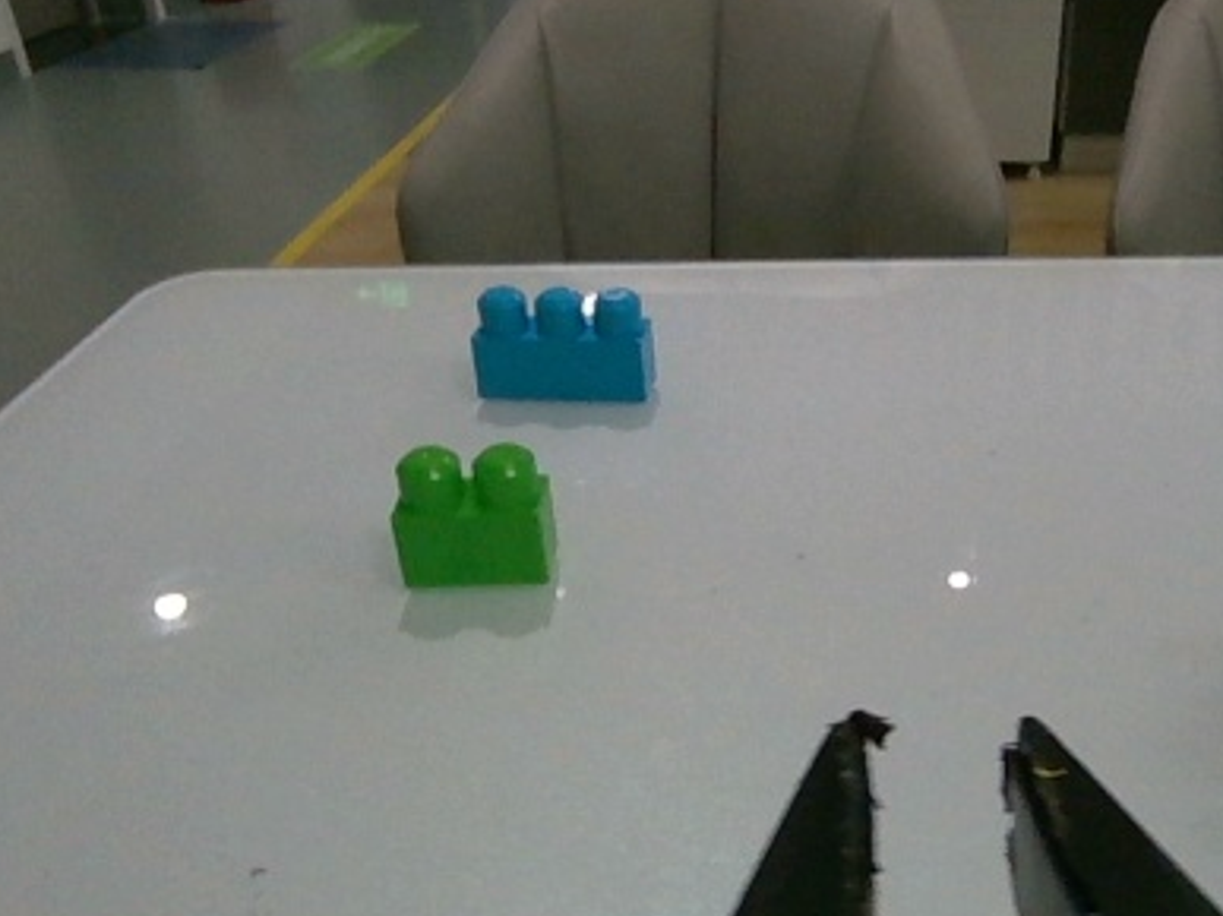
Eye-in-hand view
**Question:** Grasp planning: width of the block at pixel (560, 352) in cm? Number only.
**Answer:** 6.2

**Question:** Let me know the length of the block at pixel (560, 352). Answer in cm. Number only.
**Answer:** 9.9

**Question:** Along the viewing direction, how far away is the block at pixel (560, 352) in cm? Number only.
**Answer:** 68.8

